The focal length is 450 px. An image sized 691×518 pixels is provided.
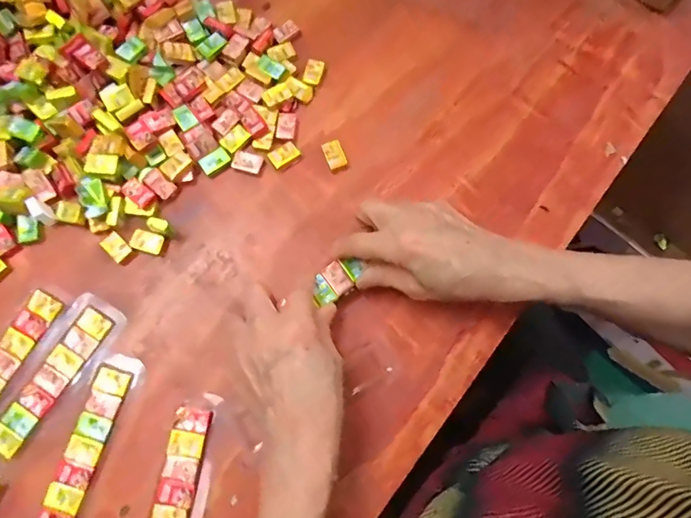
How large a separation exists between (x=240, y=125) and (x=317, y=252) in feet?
0.450

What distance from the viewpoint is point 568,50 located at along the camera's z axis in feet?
1.464

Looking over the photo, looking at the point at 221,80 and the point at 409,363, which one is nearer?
the point at 409,363

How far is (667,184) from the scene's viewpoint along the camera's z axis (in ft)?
3.422

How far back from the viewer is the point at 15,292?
37.1 cm

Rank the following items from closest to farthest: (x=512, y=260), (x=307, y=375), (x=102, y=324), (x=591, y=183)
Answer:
(x=307, y=375), (x=512, y=260), (x=102, y=324), (x=591, y=183)

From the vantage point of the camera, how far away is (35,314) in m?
0.358

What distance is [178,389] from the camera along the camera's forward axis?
34.9 centimetres

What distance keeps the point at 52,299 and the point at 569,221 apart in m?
0.439

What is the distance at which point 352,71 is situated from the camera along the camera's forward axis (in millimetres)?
435

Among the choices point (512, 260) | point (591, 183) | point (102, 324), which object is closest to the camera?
point (512, 260)

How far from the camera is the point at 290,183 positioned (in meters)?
0.404

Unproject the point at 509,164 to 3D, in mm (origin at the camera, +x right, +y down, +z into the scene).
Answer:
(148, -85, 407)

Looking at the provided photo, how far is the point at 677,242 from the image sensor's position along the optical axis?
1.098 meters

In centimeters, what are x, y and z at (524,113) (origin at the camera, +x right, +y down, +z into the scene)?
(16.7, -13.6, 42.1)

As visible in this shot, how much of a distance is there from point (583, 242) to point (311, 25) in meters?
0.576

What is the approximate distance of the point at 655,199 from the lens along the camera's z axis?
108.2 centimetres

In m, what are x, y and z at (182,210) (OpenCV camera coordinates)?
(-0.142, -0.042, 0.393)

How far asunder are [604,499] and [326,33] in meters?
0.438

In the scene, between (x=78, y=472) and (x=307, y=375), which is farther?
(x=78, y=472)

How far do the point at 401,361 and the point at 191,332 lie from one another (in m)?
0.171

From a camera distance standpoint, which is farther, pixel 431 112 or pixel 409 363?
pixel 431 112

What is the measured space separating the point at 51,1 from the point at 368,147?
318mm
